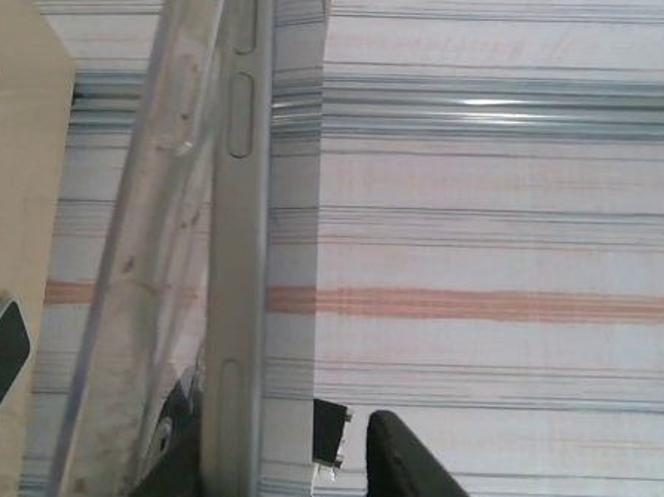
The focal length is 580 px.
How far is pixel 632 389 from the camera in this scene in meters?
0.705

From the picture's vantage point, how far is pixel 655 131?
0.774 m

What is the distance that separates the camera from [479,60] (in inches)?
26.83

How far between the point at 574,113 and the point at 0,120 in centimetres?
66.6

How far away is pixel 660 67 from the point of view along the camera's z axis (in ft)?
2.291

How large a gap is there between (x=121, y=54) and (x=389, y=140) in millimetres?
350

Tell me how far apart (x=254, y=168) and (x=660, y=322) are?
766 millimetres

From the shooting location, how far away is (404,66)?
69.6 centimetres

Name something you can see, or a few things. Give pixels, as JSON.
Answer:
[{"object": "case", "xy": [171, 158]}]

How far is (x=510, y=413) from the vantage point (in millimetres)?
690

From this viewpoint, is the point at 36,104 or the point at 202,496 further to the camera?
the point at 36,104

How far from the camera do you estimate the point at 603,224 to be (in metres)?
0.750

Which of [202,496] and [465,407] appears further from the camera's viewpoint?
[465,407]

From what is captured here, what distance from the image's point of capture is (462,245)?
733mm

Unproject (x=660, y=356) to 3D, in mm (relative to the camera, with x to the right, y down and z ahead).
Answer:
(387, 128, 716)

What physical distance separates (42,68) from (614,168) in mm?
699

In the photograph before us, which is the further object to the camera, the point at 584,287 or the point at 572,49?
the point at 584,287

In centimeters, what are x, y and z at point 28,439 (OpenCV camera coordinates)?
(-35.1, 22.2, 64.2)
